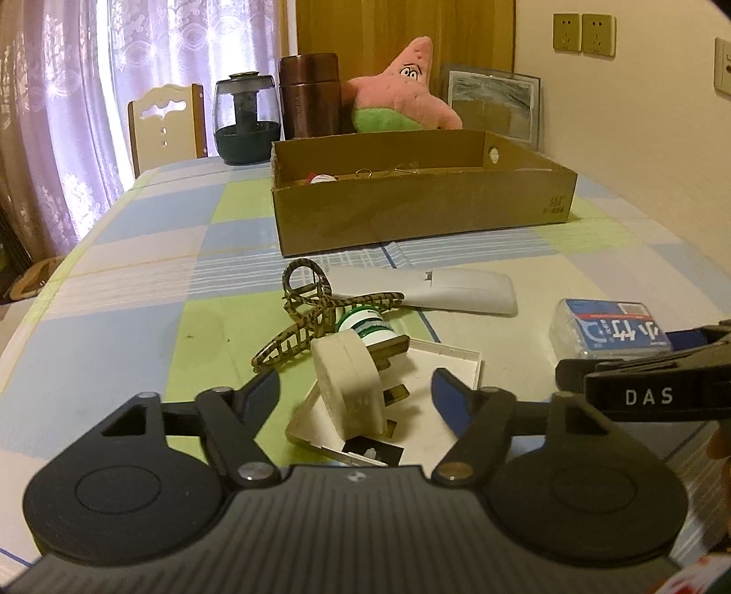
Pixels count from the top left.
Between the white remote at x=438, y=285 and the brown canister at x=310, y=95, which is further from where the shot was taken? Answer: The brown canister.
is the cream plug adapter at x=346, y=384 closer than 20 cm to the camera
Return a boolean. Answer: True
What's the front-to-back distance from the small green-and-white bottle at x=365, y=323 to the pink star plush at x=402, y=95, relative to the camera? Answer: About 33.5 cm.
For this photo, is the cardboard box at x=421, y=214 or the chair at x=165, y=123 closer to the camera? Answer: The cardboard box.
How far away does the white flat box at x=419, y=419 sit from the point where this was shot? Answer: About 16.7 cm.
